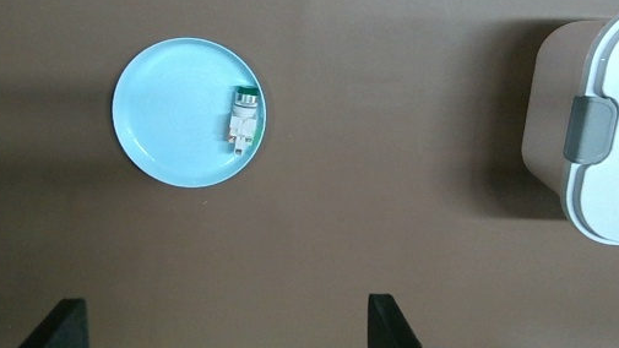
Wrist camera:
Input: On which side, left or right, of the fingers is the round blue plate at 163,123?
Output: left
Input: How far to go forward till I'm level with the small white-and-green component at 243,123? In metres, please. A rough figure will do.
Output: 0.40m
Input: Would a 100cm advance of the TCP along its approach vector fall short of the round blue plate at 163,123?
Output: no
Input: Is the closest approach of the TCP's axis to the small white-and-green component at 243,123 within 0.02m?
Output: no
